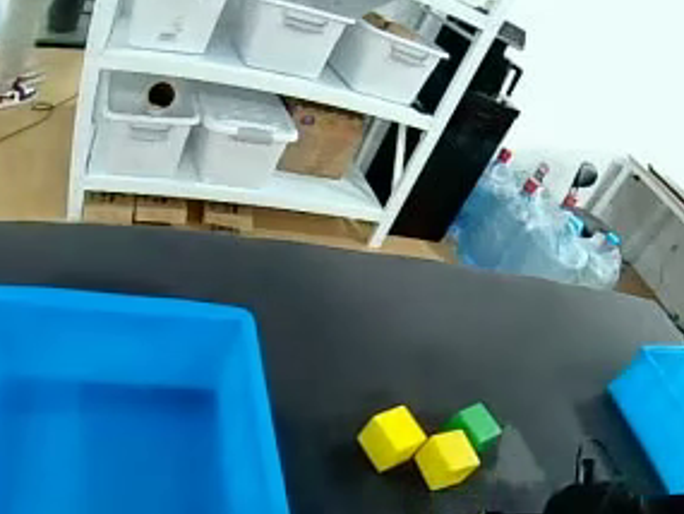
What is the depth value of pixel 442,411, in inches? 15.3 inches
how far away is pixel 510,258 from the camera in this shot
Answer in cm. 186.5 centimetres
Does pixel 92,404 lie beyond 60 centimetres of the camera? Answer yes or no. no
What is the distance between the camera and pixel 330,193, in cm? 181.8 centimetres
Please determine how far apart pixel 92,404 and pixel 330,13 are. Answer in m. 1.334 metres
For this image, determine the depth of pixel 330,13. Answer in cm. 134.2 centimetres
